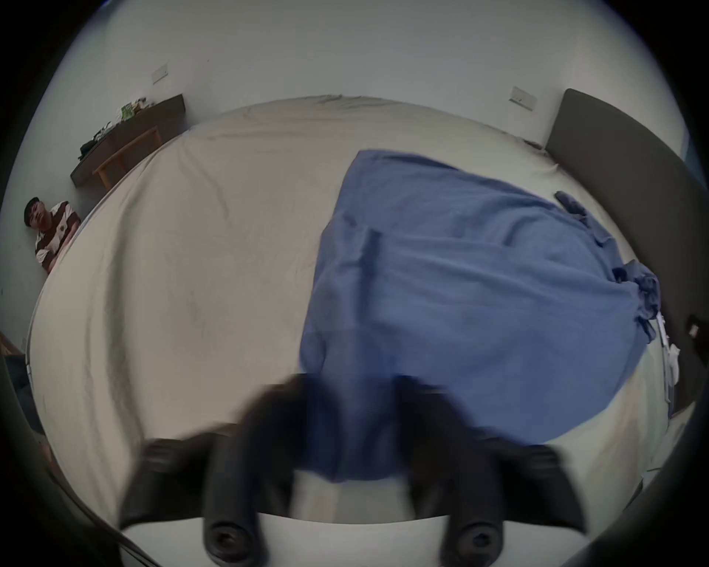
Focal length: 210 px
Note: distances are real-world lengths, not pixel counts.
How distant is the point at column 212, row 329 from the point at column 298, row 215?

0.130 meters

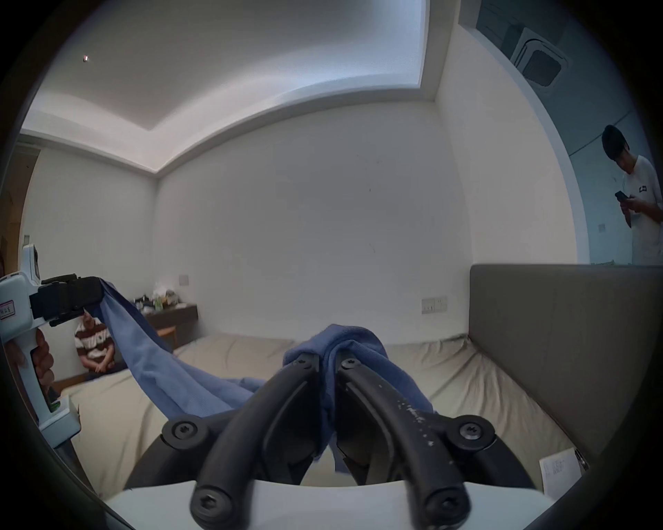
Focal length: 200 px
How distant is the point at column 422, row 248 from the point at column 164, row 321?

2.070 meters

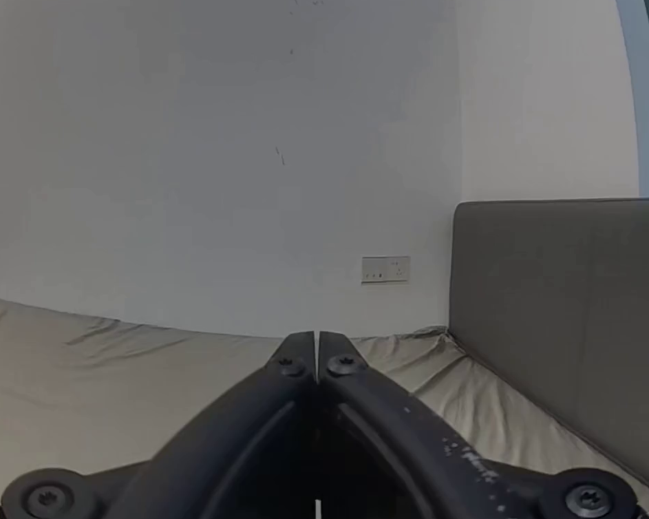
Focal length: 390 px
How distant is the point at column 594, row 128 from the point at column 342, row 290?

0.980 meters

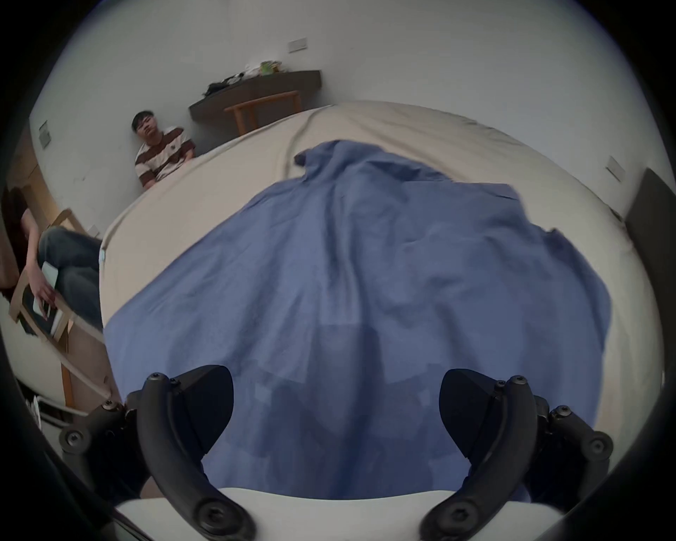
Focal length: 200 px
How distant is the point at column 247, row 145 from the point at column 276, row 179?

0.294 meters

